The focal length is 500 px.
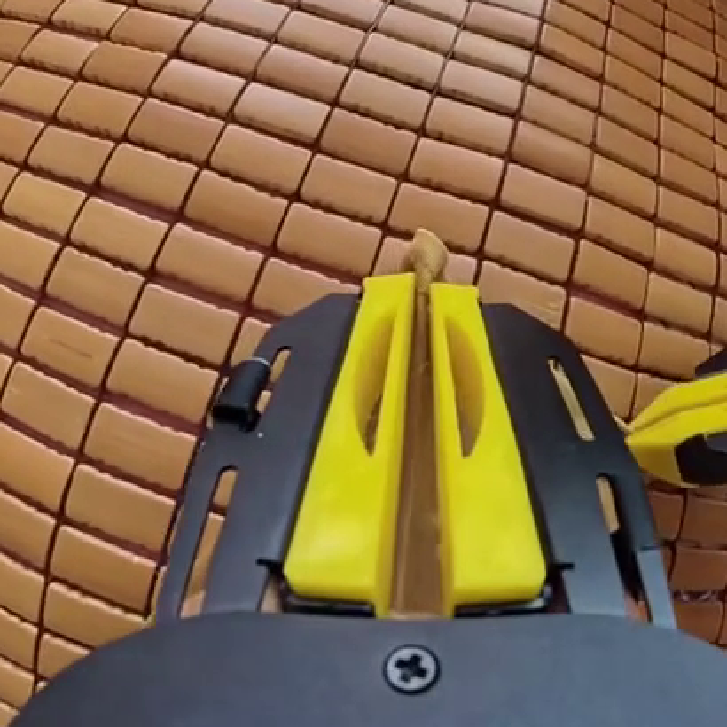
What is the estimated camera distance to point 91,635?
18.8 centimetres

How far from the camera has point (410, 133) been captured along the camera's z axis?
0.744 ft

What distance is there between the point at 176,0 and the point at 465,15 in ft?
0.559

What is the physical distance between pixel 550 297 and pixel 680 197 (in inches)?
4.44

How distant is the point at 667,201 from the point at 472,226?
0.124m

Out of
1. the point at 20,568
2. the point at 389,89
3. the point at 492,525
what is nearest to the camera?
the point at 492,525

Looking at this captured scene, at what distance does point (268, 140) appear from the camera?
220 mm

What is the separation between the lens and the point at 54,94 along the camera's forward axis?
0.211 m

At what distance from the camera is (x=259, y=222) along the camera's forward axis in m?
0.216

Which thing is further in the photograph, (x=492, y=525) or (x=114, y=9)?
(x=114, y=9)

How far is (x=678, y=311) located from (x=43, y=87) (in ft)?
1.186

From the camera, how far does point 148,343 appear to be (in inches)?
8.11

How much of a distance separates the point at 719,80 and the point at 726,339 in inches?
7.76

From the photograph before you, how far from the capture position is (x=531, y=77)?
238 millimetres

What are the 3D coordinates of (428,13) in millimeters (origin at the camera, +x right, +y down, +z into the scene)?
(33, -199, 238)

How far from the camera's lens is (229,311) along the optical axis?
8.30 inches

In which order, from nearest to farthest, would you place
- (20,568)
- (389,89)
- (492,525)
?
(492,525) < (20,568) < (389,89)

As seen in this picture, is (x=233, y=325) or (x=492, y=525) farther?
(x=233, y=325)

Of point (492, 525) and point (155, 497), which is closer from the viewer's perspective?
point (492, 525)

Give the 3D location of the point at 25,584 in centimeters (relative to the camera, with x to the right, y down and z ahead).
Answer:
(-15.1, 10.2, 18.7)

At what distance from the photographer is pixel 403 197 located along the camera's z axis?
0.730ft

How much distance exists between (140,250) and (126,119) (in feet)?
0.233

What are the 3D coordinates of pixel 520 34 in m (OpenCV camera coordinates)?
(0.090, -0.192, 0.241)
